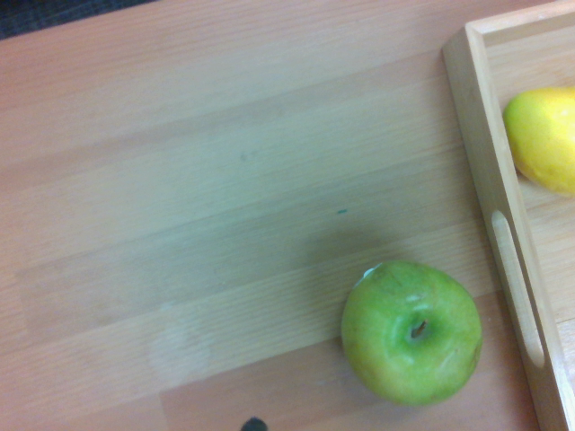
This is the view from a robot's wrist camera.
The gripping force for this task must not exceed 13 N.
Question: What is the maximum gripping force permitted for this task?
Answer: 13 N

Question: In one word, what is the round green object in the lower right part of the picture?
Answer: Apple

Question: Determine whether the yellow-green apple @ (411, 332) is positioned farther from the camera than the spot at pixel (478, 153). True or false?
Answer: false

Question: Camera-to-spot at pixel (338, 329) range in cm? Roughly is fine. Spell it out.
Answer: twenty-nine centimetres

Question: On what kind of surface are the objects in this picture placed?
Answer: A light wooden tabletop

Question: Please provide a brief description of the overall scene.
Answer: A green apple rests on a wooden surface, beside a light-wood tray that is partly visible at the right. A yellow fruit with a greenish end lies inside the tray and is cut off by the edge of the picture.

